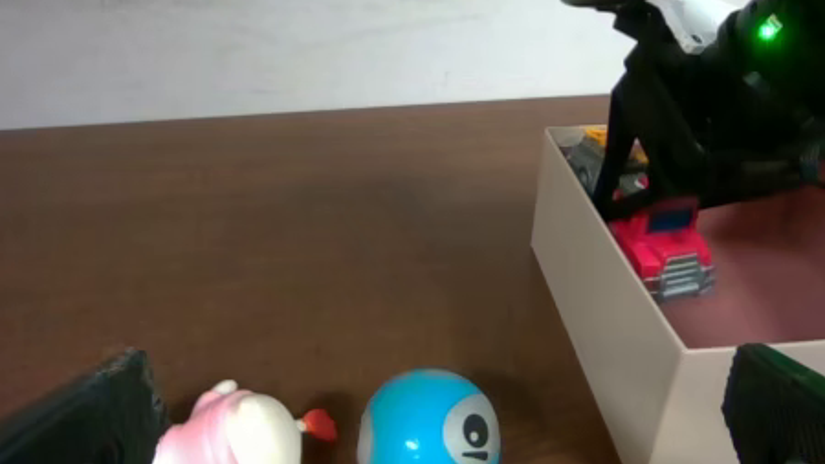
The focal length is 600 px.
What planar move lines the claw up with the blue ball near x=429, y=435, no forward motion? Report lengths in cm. Left 0.7 cm and down 11.8 cm.
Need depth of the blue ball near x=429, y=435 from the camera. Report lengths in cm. Approximately 22.5 cm.
